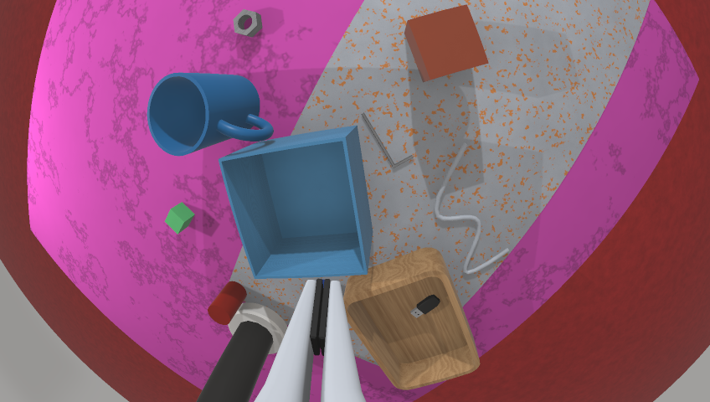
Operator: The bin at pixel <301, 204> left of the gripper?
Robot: Yes
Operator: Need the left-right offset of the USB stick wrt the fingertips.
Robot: 95 mm right
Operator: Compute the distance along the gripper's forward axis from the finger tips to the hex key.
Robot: 199 mm
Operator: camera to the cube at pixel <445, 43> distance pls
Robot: 202 mm
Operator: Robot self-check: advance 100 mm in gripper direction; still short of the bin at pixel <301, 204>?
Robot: Yes
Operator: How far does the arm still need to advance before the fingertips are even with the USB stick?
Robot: 135 mm
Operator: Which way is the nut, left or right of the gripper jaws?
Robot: Left
